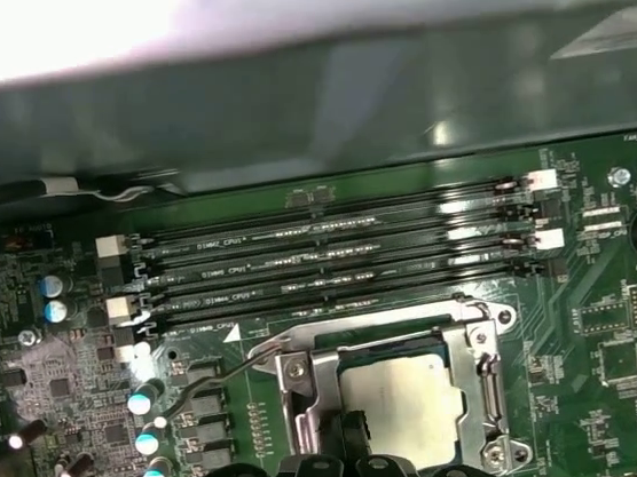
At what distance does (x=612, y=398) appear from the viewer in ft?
0.589

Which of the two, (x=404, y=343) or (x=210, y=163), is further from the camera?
(x=404, y=343)

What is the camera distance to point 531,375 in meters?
0.176

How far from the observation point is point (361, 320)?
0.558 feet

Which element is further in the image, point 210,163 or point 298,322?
point 298,322

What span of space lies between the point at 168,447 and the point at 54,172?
11.2cm

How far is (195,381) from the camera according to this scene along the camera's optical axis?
0.540 feet

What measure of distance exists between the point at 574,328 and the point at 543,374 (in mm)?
22

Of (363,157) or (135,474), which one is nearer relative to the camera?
(363,157)

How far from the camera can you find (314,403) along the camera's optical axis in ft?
0.537

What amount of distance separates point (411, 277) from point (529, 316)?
1.99 inches

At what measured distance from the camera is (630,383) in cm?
18.0

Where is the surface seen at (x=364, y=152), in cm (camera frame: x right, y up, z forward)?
(1.4, 2.6, 13.7)

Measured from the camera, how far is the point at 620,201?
0.583 ft

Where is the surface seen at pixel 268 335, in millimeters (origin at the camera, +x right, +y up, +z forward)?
(-19, -37, 169)

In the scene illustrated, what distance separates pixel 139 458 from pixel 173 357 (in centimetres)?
4.1

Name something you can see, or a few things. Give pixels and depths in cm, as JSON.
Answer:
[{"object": "cpu", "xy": [408, 403], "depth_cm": 16.5}, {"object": "dark metal-framed socket", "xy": [485, 352], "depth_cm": 17.0}]

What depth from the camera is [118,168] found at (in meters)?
0.119
